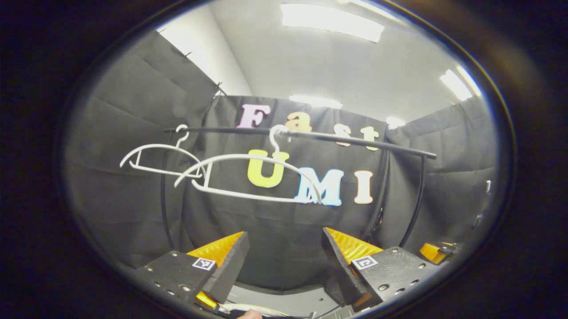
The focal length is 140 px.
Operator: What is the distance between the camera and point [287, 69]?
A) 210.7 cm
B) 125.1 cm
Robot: A
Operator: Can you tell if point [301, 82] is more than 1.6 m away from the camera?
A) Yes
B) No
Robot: A
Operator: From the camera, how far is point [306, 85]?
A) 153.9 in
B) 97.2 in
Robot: B
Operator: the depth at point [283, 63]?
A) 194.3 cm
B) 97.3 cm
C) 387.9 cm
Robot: A
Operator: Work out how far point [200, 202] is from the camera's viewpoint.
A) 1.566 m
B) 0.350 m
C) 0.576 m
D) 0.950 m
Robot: D
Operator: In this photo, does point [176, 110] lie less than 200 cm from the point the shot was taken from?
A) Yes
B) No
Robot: A
